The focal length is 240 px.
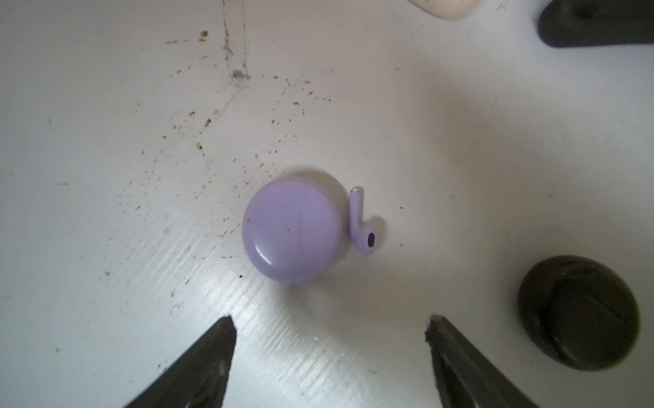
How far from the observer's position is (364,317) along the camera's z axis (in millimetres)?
127

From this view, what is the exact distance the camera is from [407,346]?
12.6 cm

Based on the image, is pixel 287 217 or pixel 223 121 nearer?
pixel 287 217

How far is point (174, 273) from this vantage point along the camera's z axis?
0.130 metres

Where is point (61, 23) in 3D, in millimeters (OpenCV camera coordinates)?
(-155, -99, 139)

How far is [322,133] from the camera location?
5.21 inches

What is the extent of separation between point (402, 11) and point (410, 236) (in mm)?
123

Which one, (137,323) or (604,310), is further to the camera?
(137,323)

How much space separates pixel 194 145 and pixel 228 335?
0.095m

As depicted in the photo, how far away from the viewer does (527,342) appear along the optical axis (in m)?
0.125

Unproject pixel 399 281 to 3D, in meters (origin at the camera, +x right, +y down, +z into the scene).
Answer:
(0.039, 0.038, 0.128)

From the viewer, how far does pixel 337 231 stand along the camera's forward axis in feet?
0.391

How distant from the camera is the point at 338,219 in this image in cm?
12.1

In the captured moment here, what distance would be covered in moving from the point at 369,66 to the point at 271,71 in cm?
5.6

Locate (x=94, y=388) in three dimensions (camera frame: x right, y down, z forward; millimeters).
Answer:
(-118, 88, 128)

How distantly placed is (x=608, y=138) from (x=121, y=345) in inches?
11.17

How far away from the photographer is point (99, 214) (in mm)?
132

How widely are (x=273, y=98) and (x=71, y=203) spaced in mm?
122

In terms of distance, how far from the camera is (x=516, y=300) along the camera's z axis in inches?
4.95

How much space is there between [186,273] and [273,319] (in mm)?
52
